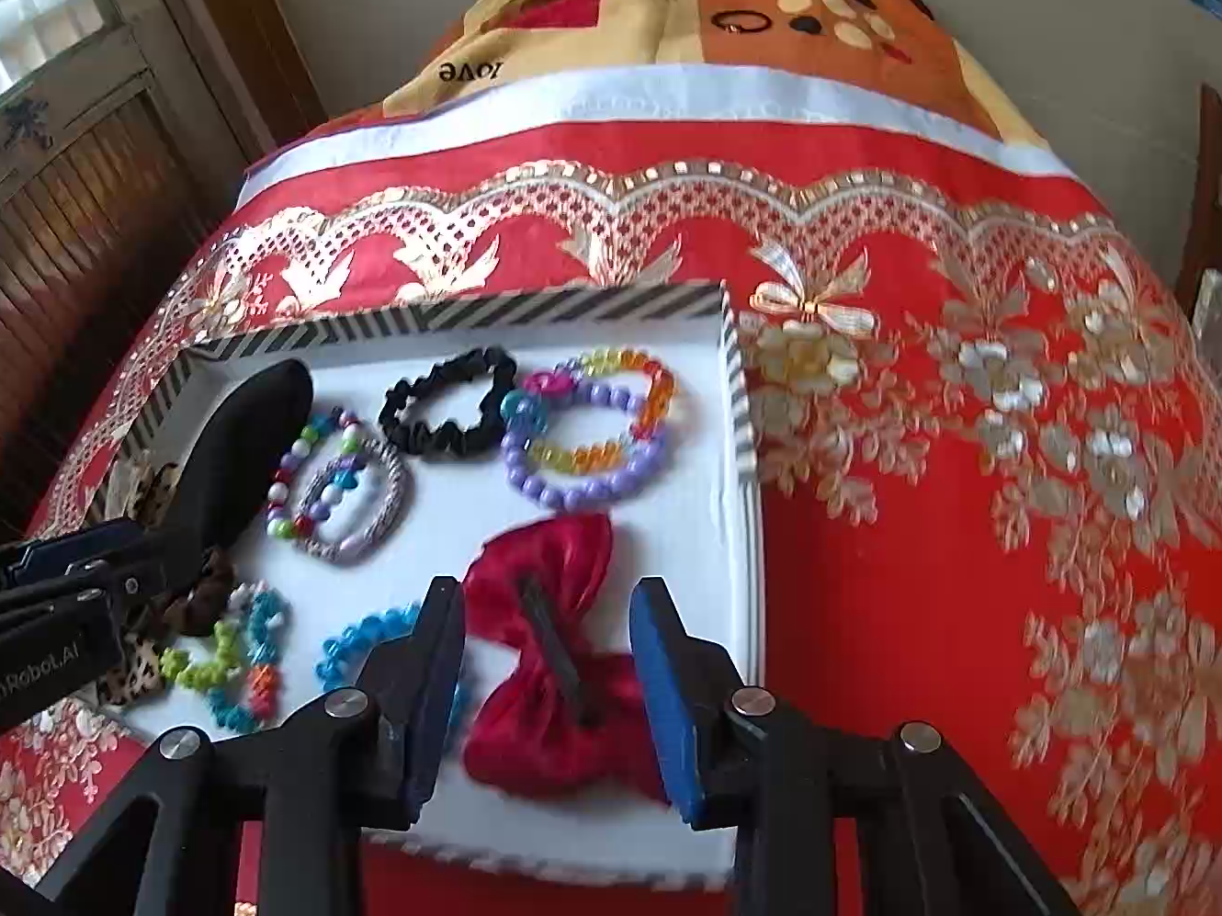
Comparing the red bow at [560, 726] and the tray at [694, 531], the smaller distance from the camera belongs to the red bow.
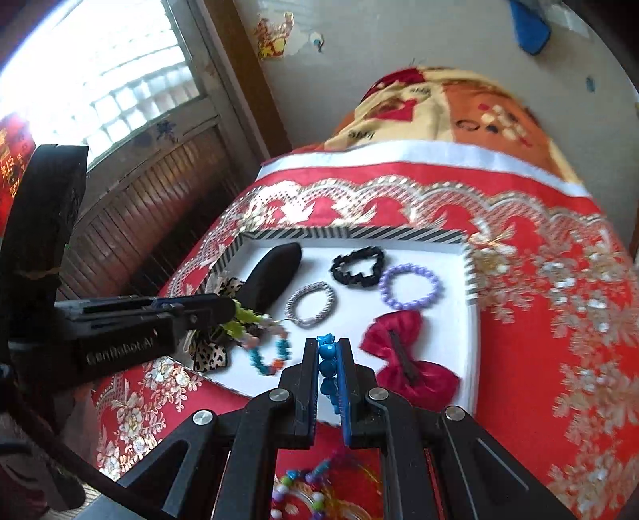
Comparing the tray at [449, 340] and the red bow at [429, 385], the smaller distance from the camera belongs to the red bow.
